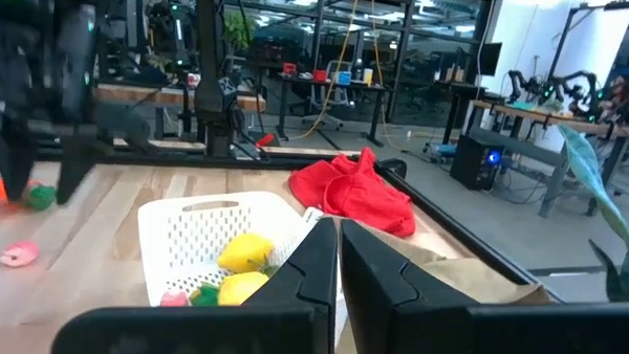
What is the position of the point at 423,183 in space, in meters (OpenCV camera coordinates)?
(1.140, 0.072, 3.602)

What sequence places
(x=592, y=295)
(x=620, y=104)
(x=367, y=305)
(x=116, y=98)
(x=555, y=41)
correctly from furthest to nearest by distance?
1. (x=555, y=41)
2. (x=620, y=104)
3. (x=592, y=295)
4. (x=116, y=98)
5. (x=367, y=305)

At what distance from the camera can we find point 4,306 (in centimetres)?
30.5

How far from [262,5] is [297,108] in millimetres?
1304

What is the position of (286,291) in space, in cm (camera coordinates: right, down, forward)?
(-0.5, 2.1, 6.3)

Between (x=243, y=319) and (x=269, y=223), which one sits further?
(x=269, y=223)

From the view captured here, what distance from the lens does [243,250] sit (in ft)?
1.21

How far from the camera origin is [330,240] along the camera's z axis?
0.289ft

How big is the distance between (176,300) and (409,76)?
477.8cm

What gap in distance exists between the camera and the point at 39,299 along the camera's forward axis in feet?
1.04

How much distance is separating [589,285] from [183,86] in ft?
8.97

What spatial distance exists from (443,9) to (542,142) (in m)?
2.13

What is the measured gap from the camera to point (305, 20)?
4.12m

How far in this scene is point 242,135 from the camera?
2.466 feet

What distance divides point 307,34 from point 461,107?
7.247ft

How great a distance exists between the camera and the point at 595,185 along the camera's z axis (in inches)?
8.31

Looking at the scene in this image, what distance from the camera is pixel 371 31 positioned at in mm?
4322

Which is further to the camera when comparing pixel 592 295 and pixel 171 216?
pixel 592 295

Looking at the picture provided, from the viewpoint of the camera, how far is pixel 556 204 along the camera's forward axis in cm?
351.1

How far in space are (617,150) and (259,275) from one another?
402.3cm

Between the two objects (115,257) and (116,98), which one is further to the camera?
(116,98)

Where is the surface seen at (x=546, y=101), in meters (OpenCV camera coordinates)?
(2.359, -0.772, 3.443)

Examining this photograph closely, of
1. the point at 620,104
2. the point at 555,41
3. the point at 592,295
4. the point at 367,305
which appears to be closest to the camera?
the point at 367,305
